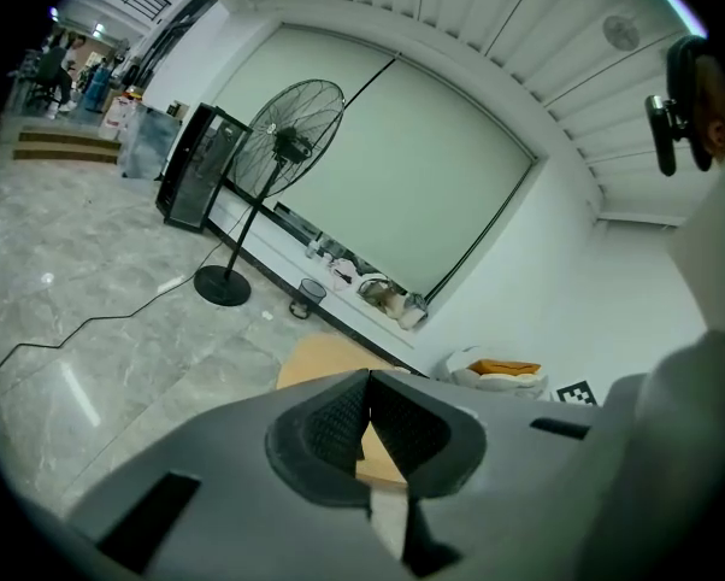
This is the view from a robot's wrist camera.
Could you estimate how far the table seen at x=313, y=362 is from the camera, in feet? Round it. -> 2
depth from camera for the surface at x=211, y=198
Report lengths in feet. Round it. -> 4
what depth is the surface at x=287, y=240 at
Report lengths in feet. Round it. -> 5
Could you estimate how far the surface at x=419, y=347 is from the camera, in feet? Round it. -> 5
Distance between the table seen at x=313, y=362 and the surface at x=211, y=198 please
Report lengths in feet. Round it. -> 5
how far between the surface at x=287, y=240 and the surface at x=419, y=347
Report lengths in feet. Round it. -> 5
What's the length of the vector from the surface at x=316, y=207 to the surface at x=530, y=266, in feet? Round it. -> 6
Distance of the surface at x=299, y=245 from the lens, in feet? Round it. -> 5
